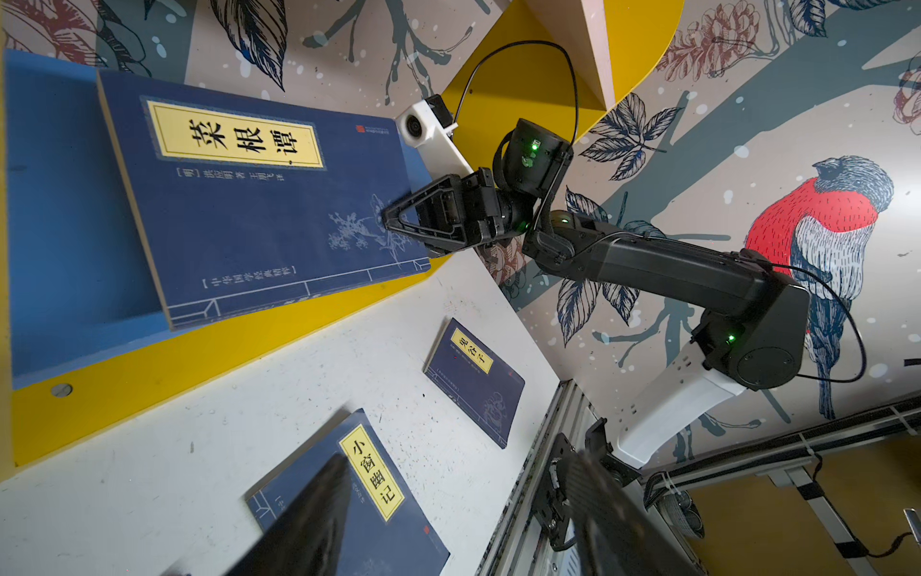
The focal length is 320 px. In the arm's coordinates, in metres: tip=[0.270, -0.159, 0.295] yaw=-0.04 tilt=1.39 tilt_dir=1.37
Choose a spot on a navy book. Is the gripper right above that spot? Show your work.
Navy book: pixel (260, 185)
Where the gripper would land: below the image
Offset right in the image ≈ -0.099 m
Offset up in the image ≈ 0.155 m
Image right, in the arm's axes = (cos(yaw), sin(yaw)) = (cos(-0.04), sin(-0.04)) = (0.999, -0.040)
Image up, in the arm's axes = (-sin(yaw), cos(yaw)) = (0.040, 0.999)
Move = offset right × image right + offset up × image up = -0.099 × (0.999, -0.040) + 0.155 × (0.040, 0.999) = (-0.093, 0.159) m
Target = tip + move = (0.270, -0.159) + (-0.093, 0.159) = (0.177, 0.000) m
Distance to move = √((-0.093)² + 0.159²) = 0.184 m
Lined up (within 0.02 m)? 0.184 ≥ 0.02, so no
